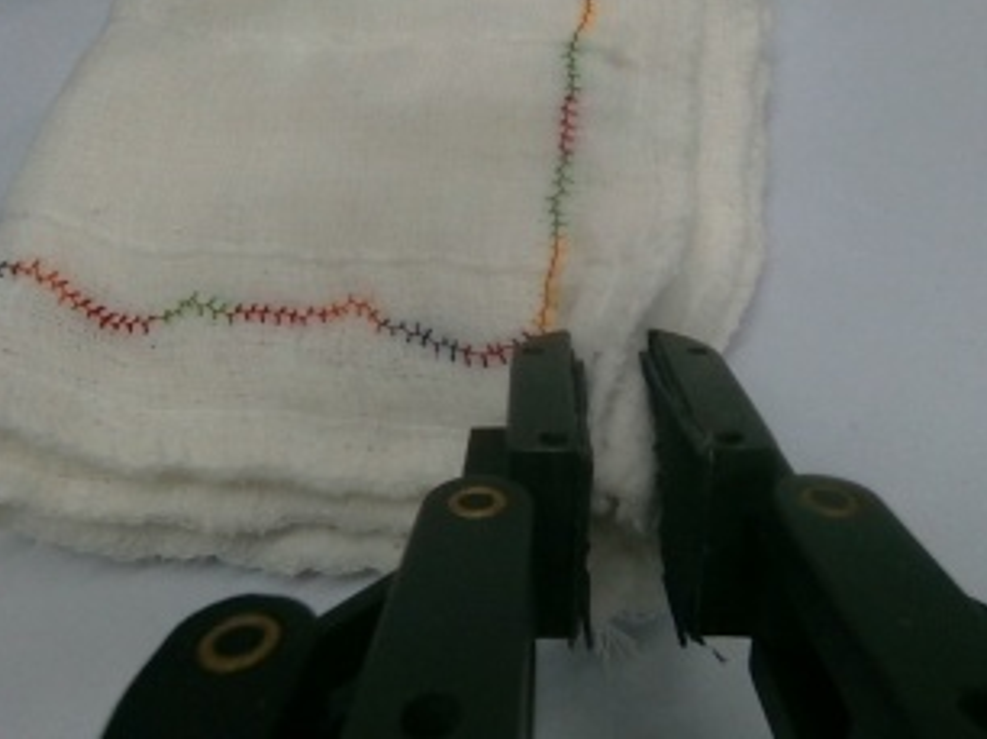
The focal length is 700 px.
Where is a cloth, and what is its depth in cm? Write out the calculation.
Pixel: (340, 175)
Opposite edges: (13, 185), (740, 317)
Size in pixels = sqrt((740 - 13)^2 + (317 - 185)^2) = 739 px
Actual size ≈ 11.9 cm
Depth = focal length * actual size / size in pixels = 700 * 11.9 / 739 = 11.3 cm
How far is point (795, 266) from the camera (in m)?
0.135
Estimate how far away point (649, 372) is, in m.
0.091
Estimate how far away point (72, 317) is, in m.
0.098
